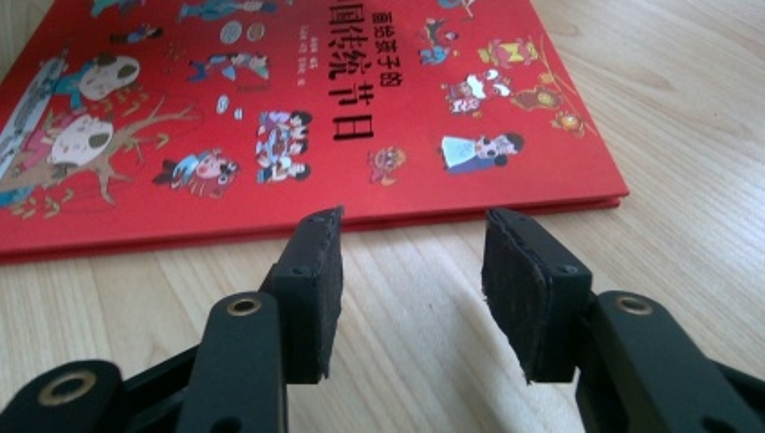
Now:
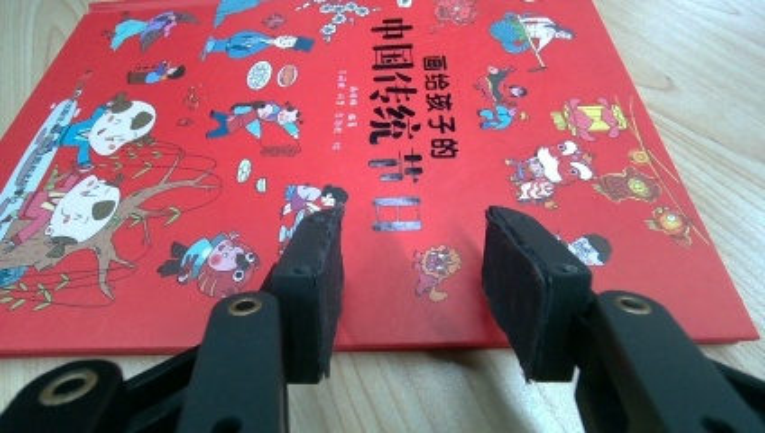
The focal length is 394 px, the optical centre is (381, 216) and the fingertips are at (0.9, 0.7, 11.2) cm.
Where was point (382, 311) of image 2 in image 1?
[343, 195]
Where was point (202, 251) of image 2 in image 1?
[190, 165]
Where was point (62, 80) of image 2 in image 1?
[47, 43]
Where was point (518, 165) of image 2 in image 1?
[451, 88]
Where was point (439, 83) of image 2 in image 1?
[386, 32]
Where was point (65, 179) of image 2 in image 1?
[61, 119]
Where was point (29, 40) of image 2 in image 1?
[7, 15]
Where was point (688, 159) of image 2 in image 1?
[588, 84]
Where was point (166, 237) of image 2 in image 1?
[158, 156]
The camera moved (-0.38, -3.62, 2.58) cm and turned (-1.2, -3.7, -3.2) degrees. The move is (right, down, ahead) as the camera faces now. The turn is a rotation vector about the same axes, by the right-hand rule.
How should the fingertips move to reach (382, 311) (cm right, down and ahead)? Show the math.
In image 1: (343, 195)
Lens distortion: small
With the camera's turn undone = (343, 195) rotated by (1.2, 3.7, 3.2) degrees = (370, 185)
Shift in y = 185 - 311 = -126 px
Pixels from centre = 185 - 216 = -31 px
Depth = (focal length * move down - pixels from centre * move ahead) / shift = (394 * (-3.62) - (-31) * 2.58) / (-126) = (-1426.28 - (-79.98)) / (-126) = -1346.3 / (-126) = 10.7 cm
Right of the camera = (x - centre x) * depth / focal length = (382 - 381) * 10.7 / 394 = 0.0 cm
Down from the camera = (y - centre y) * depth / focal length = (311 - 216) * 10.7 / 394 = 2.6 cm
From the fingertips = (right, down, depth) - fingertips = (0.0, 2.6, 10.7) - (0.9, 0.7, 11.2) = (-0.9, 1.9, -0.5) cm
Between the fingers? maybe
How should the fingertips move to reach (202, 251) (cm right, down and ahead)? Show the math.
In image 1: (190, 165)
Lens distortion: small
With the camera's turn undone = (190, 165) rotated by (1.2, 3.7, 3.2) degrees = (223, 149)
Shift in y = 149 - 251 = -102 px
Pixels from centre = 149 - 216 = -67 px
Depth = (focal length * move down - pixels from centre * move ahead) / shift = (394 * (-3.62) - (-67) * 2.58) / (-102) = (-1426.28 - (-172.86)) / (-102) = -1253.42 / (-102) = 12.3 cm
Right of the camera = (x - centre x) * depth / focal length = (202 - 381) * 12.3 / 394 = -5.6 cm
Down from the camera = (y - centre y) * depth / focal length = (251 - 216) * 12.3 / 394 = 1.1 cm
From the fingertips = (right, down, depth) - fingertips = (-5.6, 1.1, 12.3) - (0.9, 0.7, 11.2) = (-6.5, 0.4, 1.1) cm
Between the fingers? no
